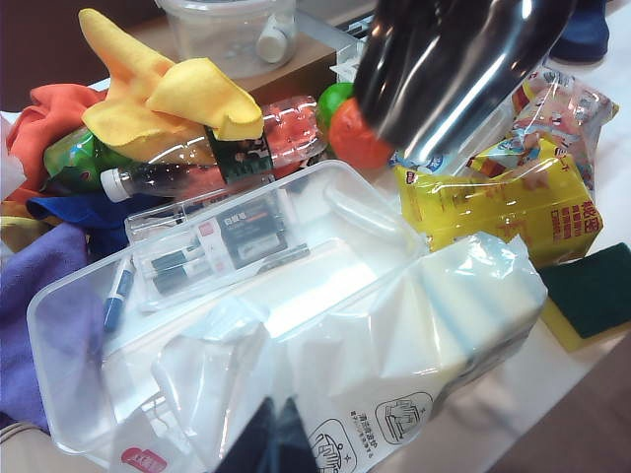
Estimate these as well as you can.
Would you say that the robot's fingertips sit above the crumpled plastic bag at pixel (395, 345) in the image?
No.
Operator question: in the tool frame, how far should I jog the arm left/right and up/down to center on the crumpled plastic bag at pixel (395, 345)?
Right by 5.4 centimeters, down by 11.9 centimeters.
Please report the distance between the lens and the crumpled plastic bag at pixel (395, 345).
Around 28.5 centimeters.
